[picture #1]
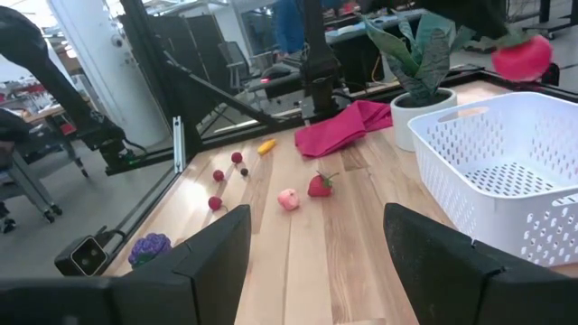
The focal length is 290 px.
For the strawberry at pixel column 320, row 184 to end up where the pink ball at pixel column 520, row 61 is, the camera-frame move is 148 millimetres to the right, 115 millimetres up and 187 millimetres back.
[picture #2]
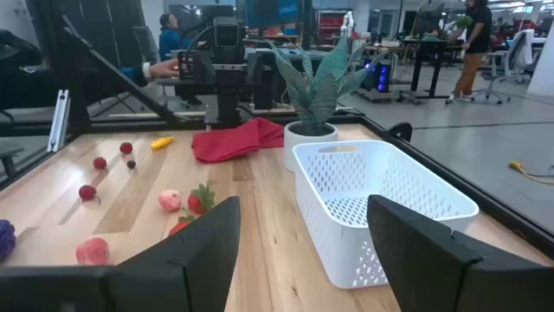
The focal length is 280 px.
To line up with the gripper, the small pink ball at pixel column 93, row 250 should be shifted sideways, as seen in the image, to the right.
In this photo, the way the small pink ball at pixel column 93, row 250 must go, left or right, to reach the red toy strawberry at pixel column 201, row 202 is right.
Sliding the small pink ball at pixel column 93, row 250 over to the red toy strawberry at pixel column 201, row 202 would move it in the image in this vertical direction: up.
